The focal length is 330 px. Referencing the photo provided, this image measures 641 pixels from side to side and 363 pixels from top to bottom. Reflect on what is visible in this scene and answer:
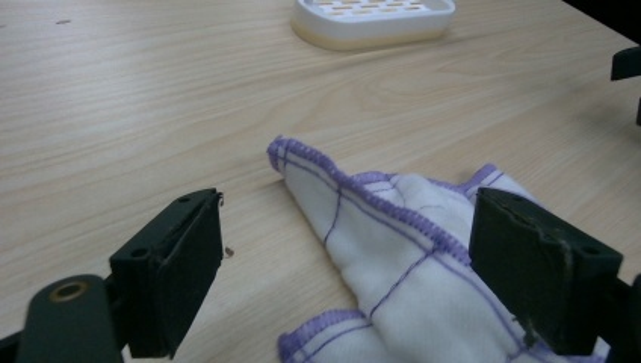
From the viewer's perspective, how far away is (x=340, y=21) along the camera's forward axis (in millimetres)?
251

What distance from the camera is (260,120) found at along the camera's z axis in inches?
8.01

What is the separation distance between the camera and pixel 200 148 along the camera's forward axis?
18.0 cm

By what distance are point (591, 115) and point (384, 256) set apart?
0.282 meters

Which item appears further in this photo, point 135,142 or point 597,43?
point 597,43

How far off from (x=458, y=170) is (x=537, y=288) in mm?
154

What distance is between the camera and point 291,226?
0.537ft

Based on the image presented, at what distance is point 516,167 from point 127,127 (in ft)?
0.814

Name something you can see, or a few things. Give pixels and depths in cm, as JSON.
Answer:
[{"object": "rack", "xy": [374, 18], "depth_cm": 26.5}, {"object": "cloth", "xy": [392, 250], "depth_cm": 14.1}]

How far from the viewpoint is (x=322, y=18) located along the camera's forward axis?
250 millimetres

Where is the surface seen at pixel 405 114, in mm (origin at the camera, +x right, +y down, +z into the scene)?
(62, -49, 238)

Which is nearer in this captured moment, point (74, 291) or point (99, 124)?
point (74, 291)

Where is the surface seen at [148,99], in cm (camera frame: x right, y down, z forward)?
(-10.2, -4.9, 19.4)

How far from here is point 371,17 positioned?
265 millimetres

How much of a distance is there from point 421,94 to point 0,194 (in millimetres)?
258

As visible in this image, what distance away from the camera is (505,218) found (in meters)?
0.080

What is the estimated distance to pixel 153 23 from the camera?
0.240m
